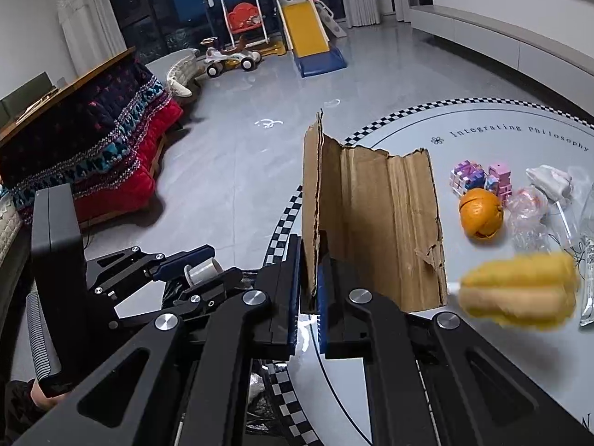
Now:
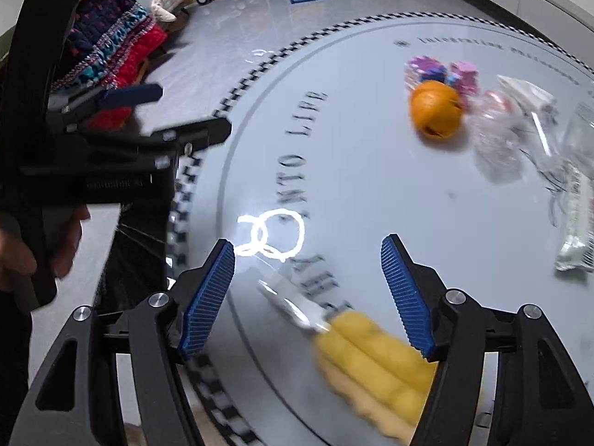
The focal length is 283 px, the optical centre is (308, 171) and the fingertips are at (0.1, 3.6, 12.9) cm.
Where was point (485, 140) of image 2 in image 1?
[522, 237]
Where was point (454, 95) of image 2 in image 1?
[496, 200]
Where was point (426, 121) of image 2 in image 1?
[476, 228]
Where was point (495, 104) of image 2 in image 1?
[527, 202]
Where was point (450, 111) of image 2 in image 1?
[495, 216]
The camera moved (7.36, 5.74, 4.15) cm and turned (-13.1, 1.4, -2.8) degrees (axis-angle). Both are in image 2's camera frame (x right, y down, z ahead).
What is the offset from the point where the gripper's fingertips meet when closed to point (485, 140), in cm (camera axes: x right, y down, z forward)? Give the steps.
In image 1: (522, 237)
Lens distortion: too large to triangulate
Estimated depth ≈ 23.0 cm
Right of the camera ≈ 16.8 cm
Down from the camera ≈ -3.0 cm
From the fingertips = (right, down, depth) − fingertips = (16.8, -3.0, 23.0) − (0.1, 3.6, 12.9) = (16.7, -6.6, 10.1) cm
Between the fingers? no
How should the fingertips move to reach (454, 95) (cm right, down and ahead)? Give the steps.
In image 1: (496, 200)
Lens distortion: too large to triangulate
Estimated depth ≈ 25.1 cm
Right of the camera ≈ 14.8 cm
Down from the camera ≈ -7.7 cm
From the fingertips = (right, down, depth) − fingertips = (14.8, -7.7, 25.1) − (0.1, 3.6, 12.9) = (14.7, -11.3, 12.2) cm
Between the fingers? no
